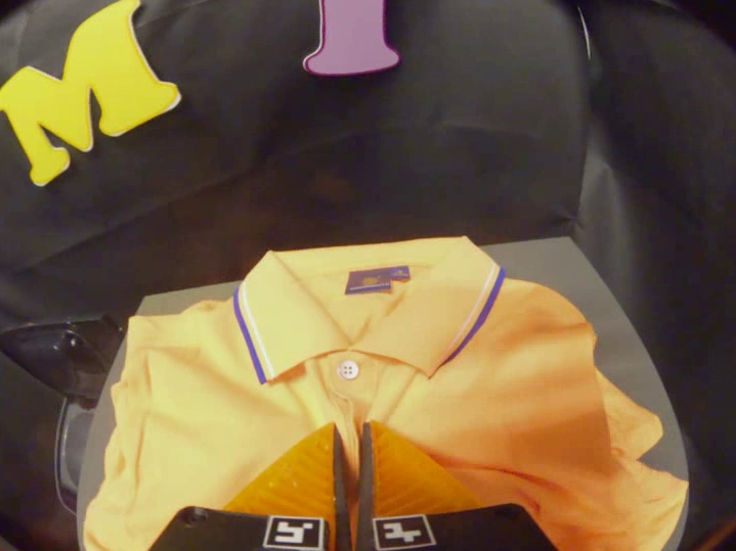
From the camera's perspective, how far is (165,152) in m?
0.420

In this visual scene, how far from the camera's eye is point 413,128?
19.21 inches

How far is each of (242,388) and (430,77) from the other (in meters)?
0.533

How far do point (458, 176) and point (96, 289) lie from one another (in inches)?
32.27

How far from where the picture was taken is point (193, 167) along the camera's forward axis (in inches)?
17.88

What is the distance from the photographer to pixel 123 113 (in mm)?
340

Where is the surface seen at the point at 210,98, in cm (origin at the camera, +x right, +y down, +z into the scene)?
(-23.0, -31.1, 38.2)

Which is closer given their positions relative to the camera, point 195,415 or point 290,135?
point 195,415

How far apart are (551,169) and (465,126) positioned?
16.2cm

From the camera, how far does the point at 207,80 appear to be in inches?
14.05

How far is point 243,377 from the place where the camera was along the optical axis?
0.161 metres

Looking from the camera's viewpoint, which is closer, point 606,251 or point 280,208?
point 606,251

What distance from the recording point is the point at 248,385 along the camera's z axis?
15.7 centimetres

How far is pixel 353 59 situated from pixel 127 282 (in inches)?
25.87

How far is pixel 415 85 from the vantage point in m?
0.434

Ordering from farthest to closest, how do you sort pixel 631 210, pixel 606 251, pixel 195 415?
pixel 606 251 → pixel 631 210 → pixel 195 415

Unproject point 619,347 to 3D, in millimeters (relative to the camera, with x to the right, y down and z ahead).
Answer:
(217, 65, 214)

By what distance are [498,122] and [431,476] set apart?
541mm

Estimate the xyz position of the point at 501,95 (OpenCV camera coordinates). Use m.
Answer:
(0.208, -0.325, 0.407)

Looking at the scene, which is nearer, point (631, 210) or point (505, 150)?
point (631, 210)

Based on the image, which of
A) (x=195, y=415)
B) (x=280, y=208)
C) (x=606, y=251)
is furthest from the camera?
(x=280, y=208)

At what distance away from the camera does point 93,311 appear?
0.612m

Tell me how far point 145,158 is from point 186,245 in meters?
0.210
